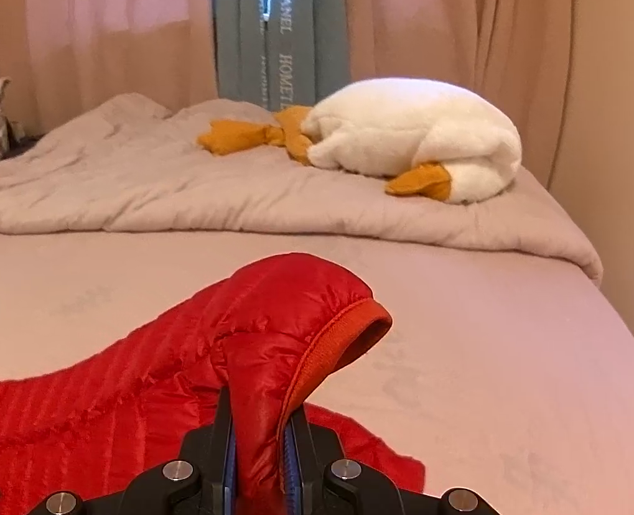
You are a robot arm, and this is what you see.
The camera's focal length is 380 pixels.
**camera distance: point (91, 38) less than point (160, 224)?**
nope

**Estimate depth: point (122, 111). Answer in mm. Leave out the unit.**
1187

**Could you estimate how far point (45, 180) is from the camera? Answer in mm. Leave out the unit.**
783

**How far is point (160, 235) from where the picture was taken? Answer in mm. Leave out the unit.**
689

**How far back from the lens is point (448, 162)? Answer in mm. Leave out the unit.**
723

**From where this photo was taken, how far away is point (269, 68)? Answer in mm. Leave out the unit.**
1244

